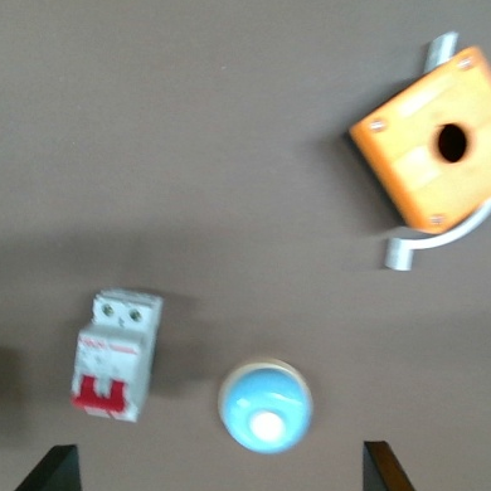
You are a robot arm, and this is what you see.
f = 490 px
[request] Find the blue cap. Give the pixel, then the depth in centimeters. Not visible? Then just say 'missing'.
[reply] column 266, row 408, 32 centimetres
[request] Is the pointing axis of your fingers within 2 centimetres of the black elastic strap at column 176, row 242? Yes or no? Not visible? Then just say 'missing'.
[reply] missing
